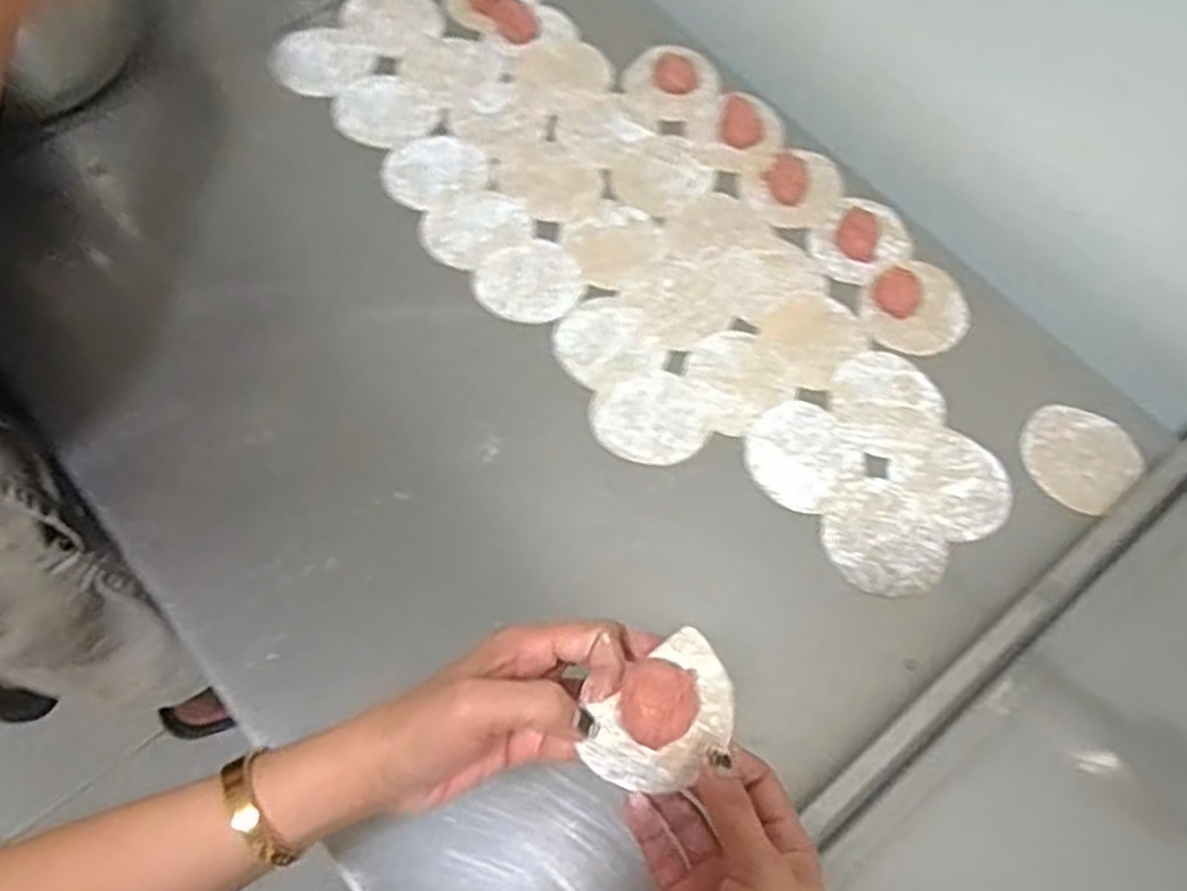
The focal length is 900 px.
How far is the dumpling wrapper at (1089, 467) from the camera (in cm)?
62.5
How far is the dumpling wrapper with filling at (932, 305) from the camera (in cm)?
66.5
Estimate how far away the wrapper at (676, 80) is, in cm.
73.9
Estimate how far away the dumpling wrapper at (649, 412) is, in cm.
62.4
